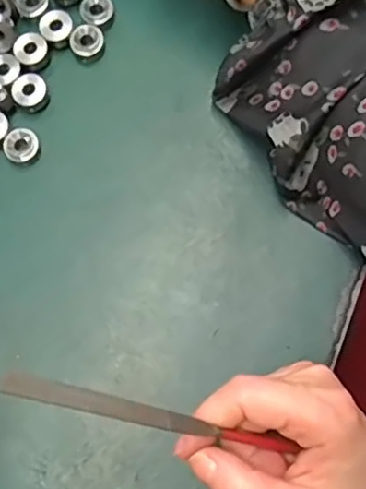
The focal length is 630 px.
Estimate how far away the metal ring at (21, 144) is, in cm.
35.3
